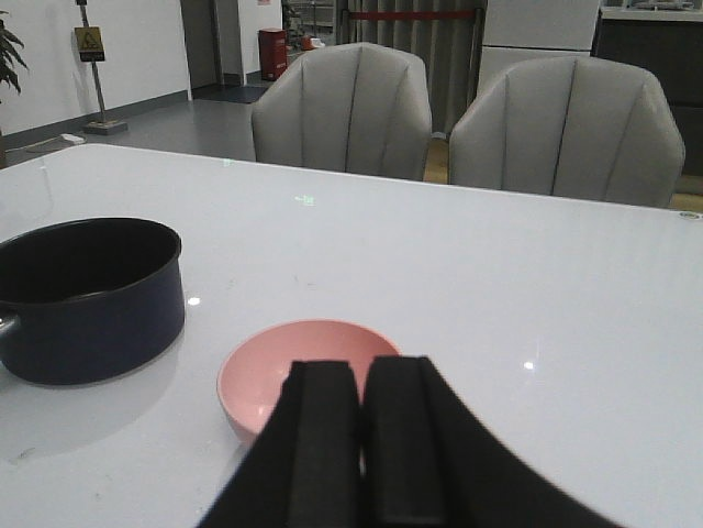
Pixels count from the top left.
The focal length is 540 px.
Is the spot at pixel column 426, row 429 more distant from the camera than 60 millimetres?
yep
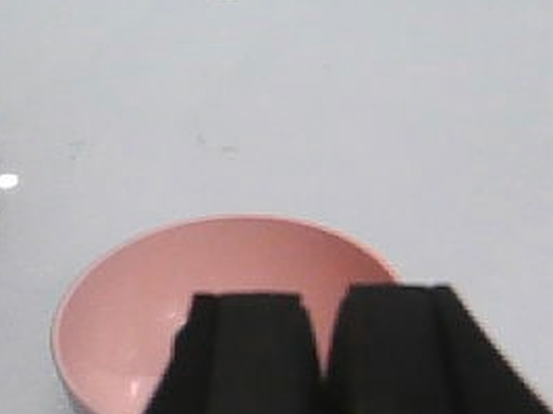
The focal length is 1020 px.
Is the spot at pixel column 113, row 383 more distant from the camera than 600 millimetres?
nope
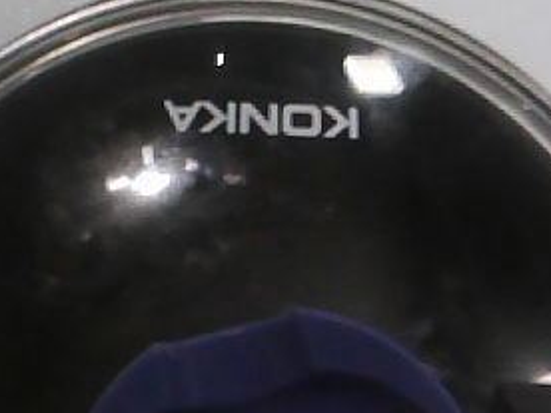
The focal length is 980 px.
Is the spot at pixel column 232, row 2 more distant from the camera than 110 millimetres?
yep
